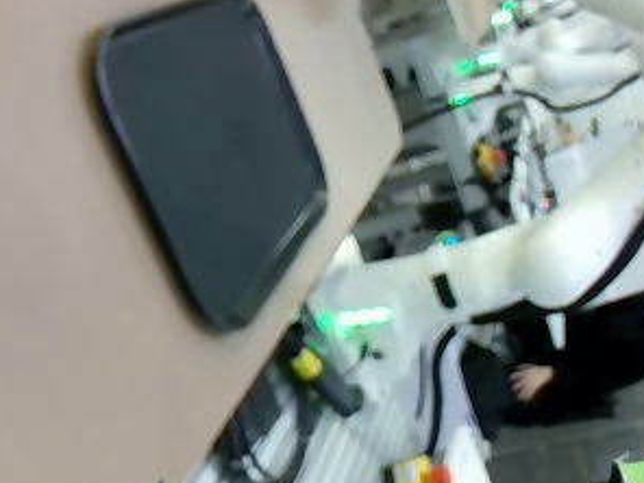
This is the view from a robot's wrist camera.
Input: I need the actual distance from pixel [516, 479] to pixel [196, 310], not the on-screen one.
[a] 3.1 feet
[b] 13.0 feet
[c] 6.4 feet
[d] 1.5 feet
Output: b
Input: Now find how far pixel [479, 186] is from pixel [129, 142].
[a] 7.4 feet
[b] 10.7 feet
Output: a
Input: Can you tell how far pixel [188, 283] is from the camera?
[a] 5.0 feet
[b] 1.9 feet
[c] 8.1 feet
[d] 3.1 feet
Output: b
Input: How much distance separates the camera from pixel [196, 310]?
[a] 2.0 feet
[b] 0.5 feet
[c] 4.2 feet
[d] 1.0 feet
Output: a
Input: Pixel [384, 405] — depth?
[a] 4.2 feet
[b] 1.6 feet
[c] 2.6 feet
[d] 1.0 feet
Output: a
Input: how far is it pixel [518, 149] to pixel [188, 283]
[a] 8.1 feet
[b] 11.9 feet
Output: a
